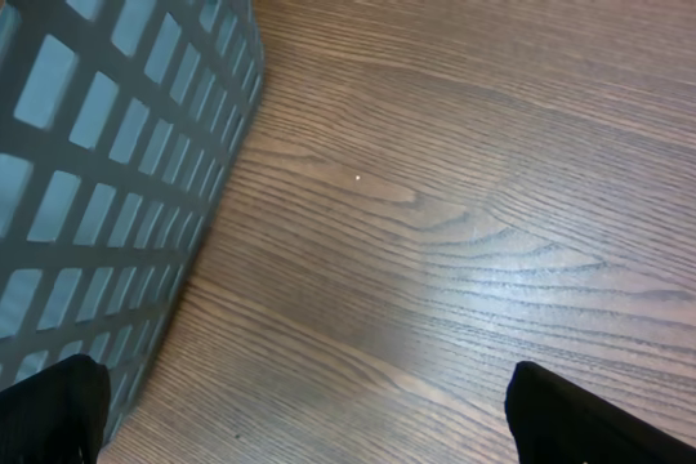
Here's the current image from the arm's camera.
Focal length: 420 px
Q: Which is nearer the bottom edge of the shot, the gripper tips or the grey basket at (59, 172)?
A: the gripper tips
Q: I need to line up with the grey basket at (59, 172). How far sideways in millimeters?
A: 83 to the left
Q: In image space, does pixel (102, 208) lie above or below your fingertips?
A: above
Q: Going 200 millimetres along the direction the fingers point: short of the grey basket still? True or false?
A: false
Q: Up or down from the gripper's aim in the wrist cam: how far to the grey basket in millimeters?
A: 28 up
